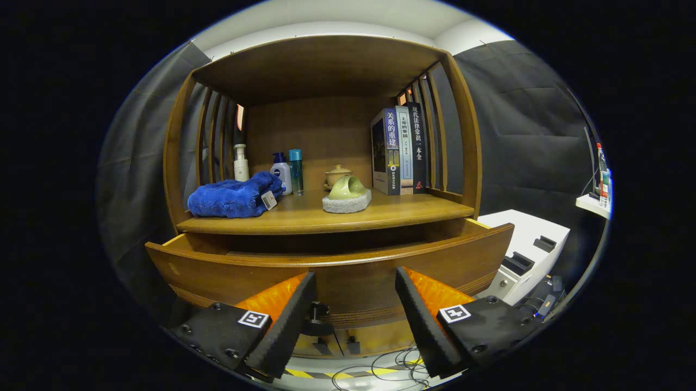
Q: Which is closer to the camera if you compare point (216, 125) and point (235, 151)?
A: point (216, 125)
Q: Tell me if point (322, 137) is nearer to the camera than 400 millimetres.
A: no
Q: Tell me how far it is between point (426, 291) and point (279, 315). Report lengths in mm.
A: 94
